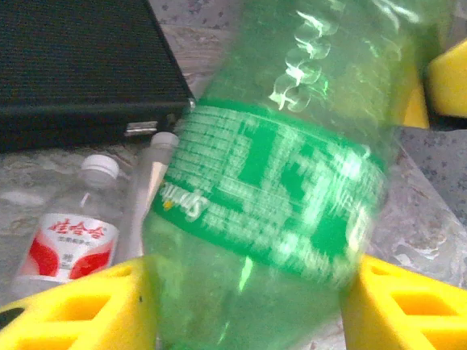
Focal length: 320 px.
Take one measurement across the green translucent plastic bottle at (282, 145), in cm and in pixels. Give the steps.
True size: about 4.9 cm
Endpoints: (193, 112), (384, 184)
Size in pixels = sqrt((384 - 193)^2 + (184 - 112)^2) = 204 px
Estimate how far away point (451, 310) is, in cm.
6.2
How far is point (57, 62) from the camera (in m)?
0.301
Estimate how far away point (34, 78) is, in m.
0.280
